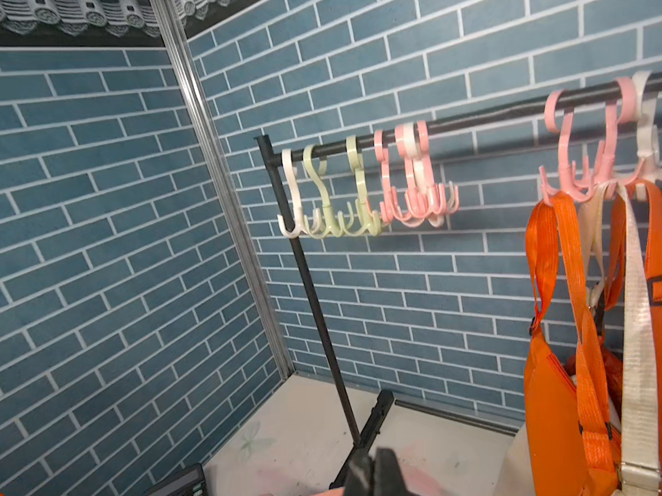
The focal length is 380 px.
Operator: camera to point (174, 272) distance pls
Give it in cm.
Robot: 89.0
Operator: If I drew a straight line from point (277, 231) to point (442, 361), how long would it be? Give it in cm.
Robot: 48.3
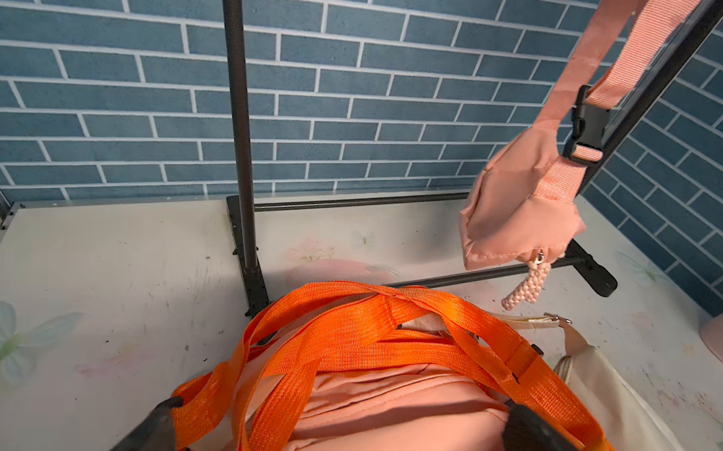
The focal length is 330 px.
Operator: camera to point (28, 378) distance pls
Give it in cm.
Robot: 33.1
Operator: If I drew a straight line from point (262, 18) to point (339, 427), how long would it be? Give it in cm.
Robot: 45.0
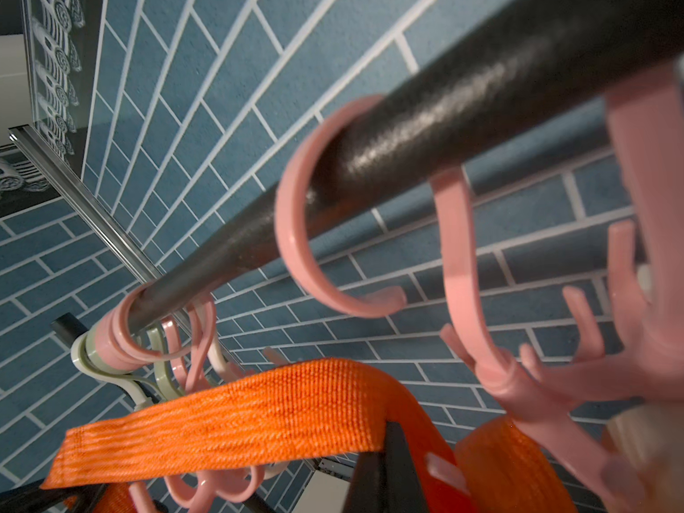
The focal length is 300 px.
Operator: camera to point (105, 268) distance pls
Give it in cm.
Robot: 68.8
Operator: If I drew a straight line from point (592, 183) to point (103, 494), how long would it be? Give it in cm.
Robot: 35.7
